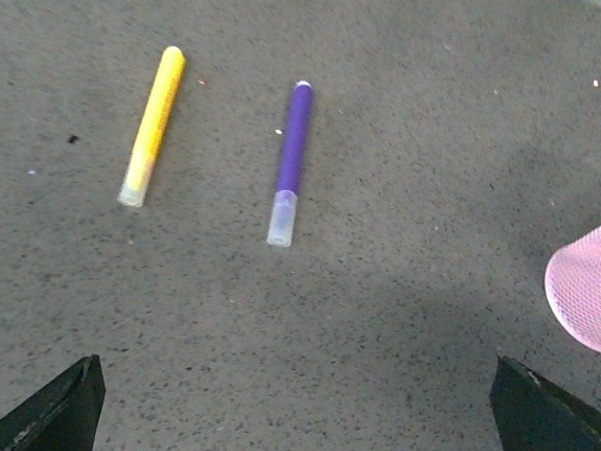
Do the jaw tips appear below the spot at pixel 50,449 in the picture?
No.

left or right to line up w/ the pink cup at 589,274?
Should be right.

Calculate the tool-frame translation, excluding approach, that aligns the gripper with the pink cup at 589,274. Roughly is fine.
Move 0.20 meters right and 0.07 meters down.

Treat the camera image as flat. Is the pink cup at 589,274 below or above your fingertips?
The pink cup at 589,274 appears above the fingertips in the camera image.

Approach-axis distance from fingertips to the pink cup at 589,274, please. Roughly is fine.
0.17 meters.

